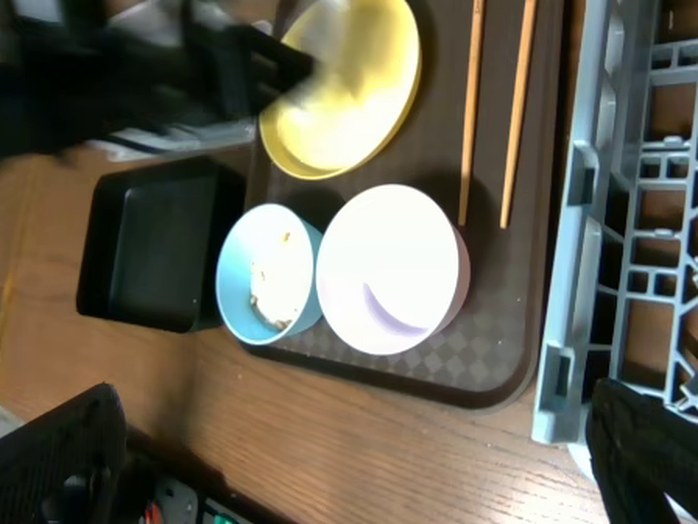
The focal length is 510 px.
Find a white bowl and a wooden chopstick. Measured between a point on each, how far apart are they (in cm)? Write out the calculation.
White bowl: pixel (393, 267), depth ≈ 39.3 cm
Wooden chopstick: pixel (532, 7), depth ≈ 36.2 cm
Offset across the image ≈ 21.2 cm
Depth offset = 39.3 − 36.2 = 3.1 cm
Straight-line distance = √(offset across the image² + depth offset²) = √(21.2² + 3.1²) = 21.4 cm
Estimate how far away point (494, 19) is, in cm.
38.1
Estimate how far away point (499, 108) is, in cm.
36.8
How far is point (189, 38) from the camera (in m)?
0.325
